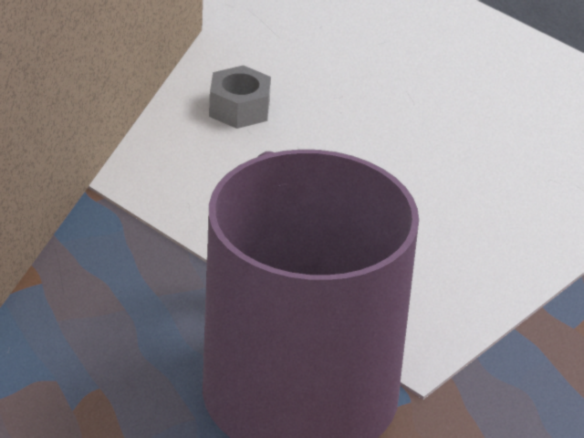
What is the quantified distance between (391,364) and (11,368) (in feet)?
0.594

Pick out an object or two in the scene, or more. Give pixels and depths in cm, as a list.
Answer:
- nut (240, 97): 108.7 cm

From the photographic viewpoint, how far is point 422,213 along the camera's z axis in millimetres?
1043

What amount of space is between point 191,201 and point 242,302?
19.4cm

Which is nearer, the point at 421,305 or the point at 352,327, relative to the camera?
the point at 352,327

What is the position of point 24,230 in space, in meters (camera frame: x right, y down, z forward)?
(-0.129, 0.005, 0.974)

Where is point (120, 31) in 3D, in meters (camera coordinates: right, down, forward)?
(-0.088, -0.096, 1.035)

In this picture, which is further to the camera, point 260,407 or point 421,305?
point 421,305

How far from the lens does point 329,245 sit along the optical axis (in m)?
0.933

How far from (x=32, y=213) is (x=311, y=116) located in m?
0.194

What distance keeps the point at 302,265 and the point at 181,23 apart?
0.774 ft

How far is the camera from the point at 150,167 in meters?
1.062

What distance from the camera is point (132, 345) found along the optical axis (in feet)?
3.135

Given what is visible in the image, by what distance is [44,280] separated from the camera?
98.9 centimetres

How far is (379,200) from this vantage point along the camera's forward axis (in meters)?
0.902

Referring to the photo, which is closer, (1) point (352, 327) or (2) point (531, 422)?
(1) point (352, 327)

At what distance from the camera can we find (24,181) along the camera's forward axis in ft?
3.141

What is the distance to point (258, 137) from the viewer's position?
1.088 metres
